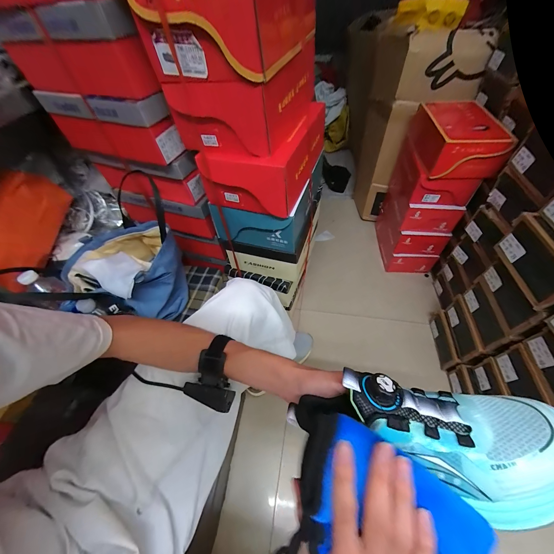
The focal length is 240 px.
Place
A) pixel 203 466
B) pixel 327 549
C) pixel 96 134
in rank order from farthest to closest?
1. pixel 96 134
2. pixel 203 466
3. pixel 327 549

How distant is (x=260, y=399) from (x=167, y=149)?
805 millimetres

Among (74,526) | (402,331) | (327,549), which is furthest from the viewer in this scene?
(402,331)

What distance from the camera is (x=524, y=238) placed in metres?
0.64

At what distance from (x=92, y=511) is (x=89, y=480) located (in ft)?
0.11

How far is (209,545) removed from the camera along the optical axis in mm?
589

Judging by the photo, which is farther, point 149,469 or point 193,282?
point 193,282

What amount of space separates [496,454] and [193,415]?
0.38 meters

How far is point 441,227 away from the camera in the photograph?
0.89 m

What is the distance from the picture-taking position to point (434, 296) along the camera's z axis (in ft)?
3.20

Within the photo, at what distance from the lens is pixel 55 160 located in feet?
2.45

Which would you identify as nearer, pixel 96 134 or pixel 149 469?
pixel 149 469

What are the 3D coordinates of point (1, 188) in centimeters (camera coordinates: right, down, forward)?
(-68.7, -21.9, 58.8)

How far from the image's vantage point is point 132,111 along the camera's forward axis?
0.45 meters

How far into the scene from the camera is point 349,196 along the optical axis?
4.875 feet

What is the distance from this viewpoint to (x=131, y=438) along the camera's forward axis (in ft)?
1.14

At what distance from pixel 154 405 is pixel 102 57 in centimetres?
58.9

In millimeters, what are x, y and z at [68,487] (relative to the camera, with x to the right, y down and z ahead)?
(-273, 276, 309)

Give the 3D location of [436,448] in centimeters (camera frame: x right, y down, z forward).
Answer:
(14.5, 15.6, 21.5)

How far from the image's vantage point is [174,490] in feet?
1.16

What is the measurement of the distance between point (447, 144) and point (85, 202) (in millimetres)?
1102

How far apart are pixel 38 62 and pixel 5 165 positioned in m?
0.36

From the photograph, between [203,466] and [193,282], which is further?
[193,282]
